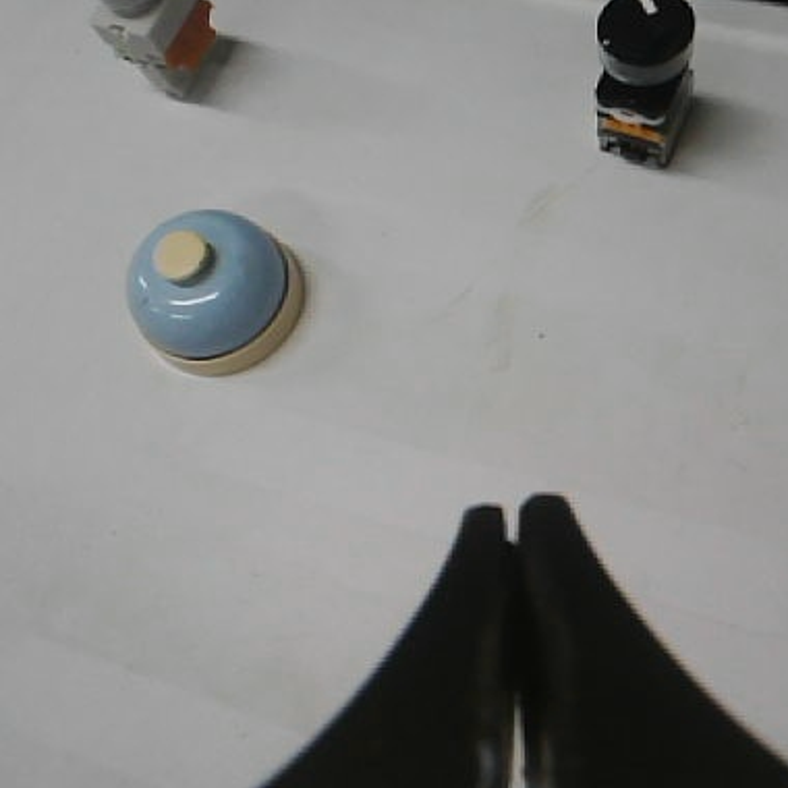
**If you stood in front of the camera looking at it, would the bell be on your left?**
no

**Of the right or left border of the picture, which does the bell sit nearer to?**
left

